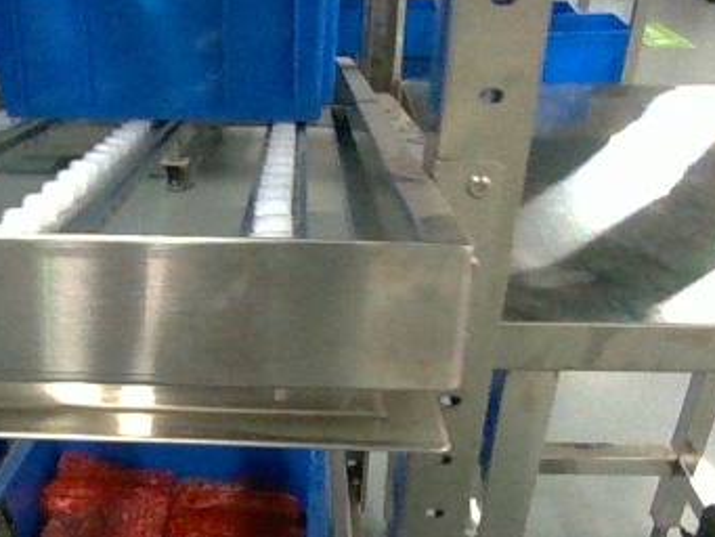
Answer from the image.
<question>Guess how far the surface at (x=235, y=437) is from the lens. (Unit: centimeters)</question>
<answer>Close to 37.9 cm.</answer>
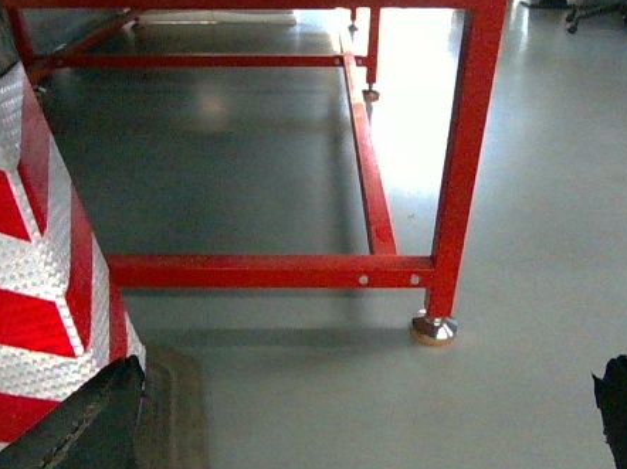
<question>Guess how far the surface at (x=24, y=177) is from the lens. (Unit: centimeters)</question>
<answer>Close to 50.7 cm.</answer>
